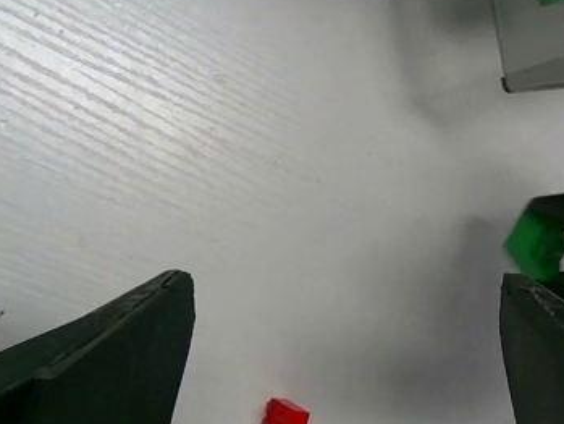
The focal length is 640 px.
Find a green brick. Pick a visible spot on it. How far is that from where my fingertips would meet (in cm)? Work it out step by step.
Where the fingertips would meet: at (343, 286), depth ≈ 14.9 cm
Green brick: at (537, 245), depth ≈ 34.9 cm
Ahead = object depth - fingertip depth = 34.9 - 14.9 = 20.0 cm
Right of the fingertips ≈ 9.9 cm
Down from the fingertips ≈ 0.0 cm
Straight-line distance = √(ahead² + right² + down²) = √(20.0² + 9.9² + 0.0²) = 22.3 cm
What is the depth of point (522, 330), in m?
0.125
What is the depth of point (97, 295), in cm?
27.1
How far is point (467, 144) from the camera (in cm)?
39.8
